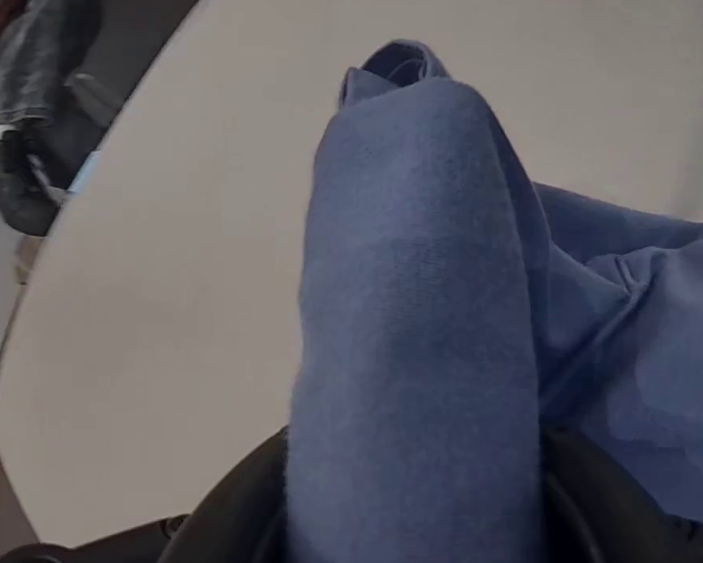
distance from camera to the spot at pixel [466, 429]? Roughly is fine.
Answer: ~7 centimetres
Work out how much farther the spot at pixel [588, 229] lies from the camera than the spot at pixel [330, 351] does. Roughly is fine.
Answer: ~6 centimetres
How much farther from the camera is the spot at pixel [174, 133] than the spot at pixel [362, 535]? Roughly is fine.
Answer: ~28 centimetres
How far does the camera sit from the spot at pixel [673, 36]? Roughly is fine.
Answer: ~17 centimetres
